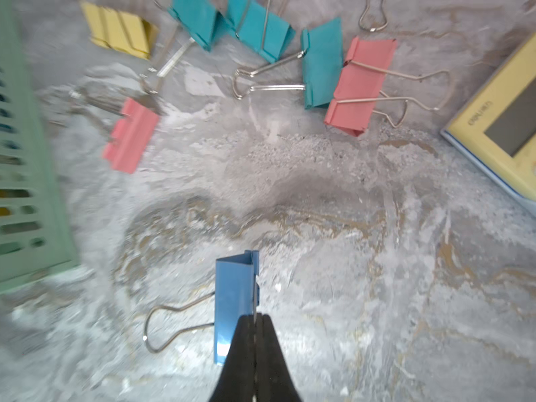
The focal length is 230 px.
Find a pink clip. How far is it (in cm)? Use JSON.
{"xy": [361, 81], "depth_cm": 13.7}
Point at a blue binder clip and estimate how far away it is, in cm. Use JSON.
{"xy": [321, 41], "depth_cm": 15.4}
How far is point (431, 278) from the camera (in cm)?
16.0
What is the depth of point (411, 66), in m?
0.16
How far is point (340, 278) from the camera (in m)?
0.17
